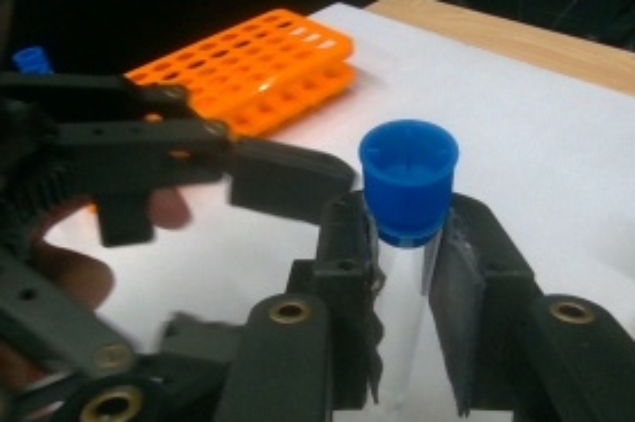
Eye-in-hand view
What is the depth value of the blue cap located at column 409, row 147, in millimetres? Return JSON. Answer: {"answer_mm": 71}
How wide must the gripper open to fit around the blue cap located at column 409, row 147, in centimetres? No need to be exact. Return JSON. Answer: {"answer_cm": 1}
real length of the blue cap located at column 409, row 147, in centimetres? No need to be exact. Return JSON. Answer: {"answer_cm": 2}
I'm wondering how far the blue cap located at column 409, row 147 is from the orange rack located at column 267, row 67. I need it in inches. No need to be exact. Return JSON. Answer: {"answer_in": 14}
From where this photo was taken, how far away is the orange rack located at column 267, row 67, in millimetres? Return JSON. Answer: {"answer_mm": 396}
